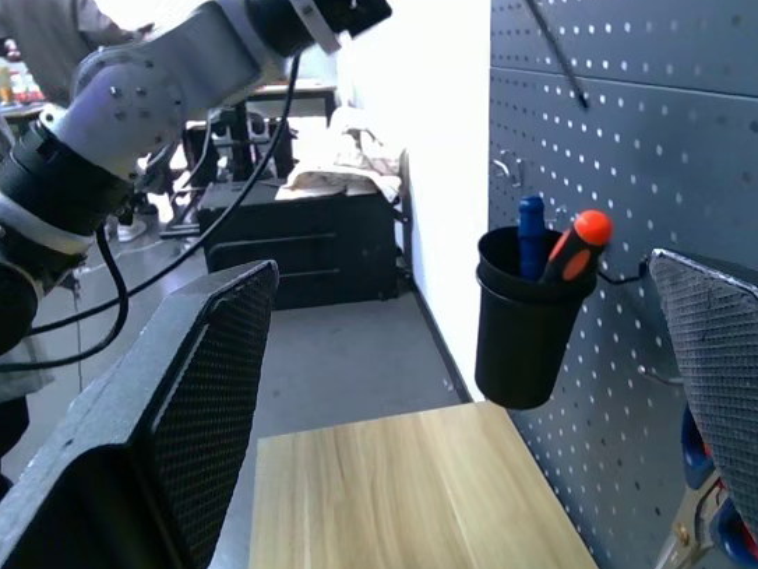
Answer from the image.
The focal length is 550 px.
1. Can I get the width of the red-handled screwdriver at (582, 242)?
roughly 0.025 m
